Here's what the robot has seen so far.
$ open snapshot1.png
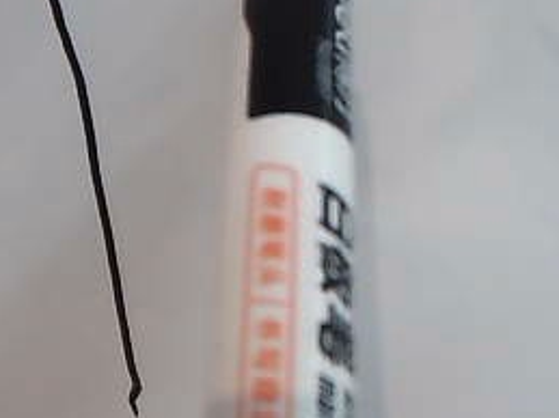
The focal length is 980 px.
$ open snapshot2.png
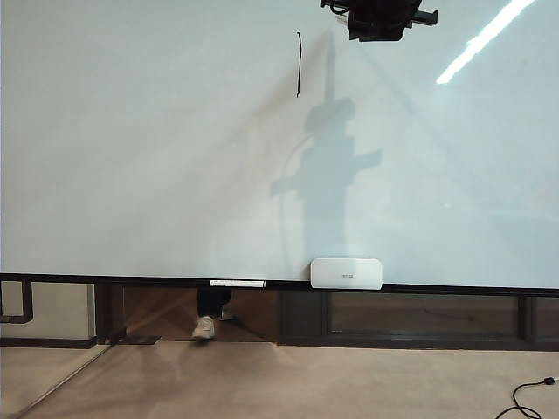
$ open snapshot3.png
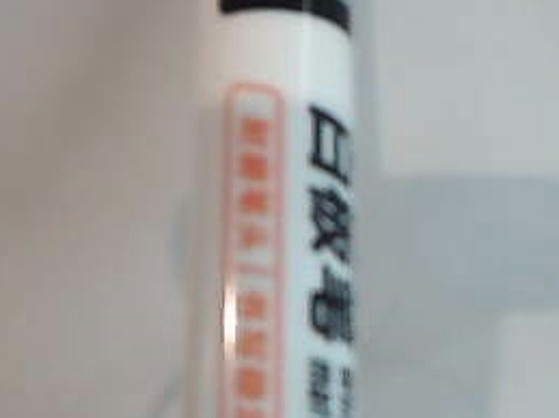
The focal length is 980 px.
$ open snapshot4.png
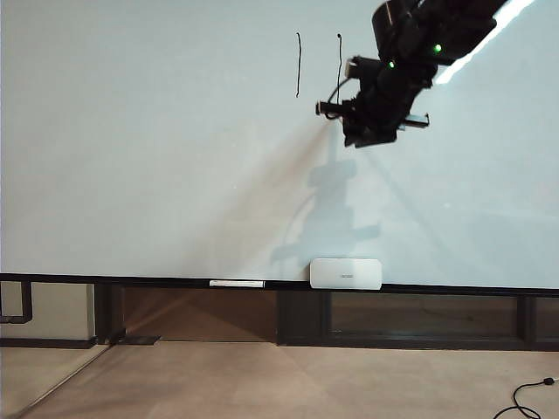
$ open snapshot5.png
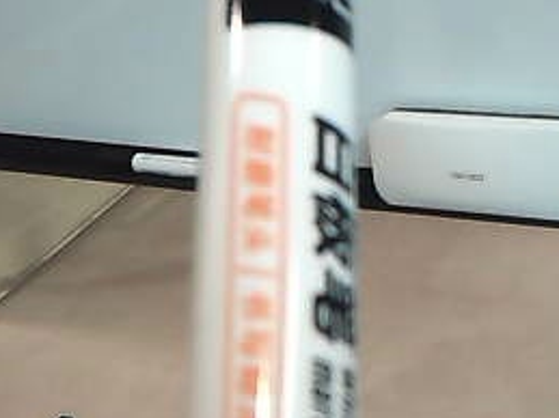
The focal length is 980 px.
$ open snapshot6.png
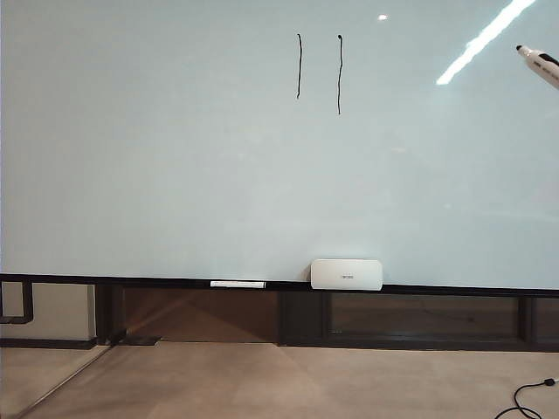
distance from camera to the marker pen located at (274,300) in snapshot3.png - 8.7 centimetres
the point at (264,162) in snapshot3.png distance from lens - 8.9 centimetres
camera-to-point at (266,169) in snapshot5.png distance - 8.6 centimetres
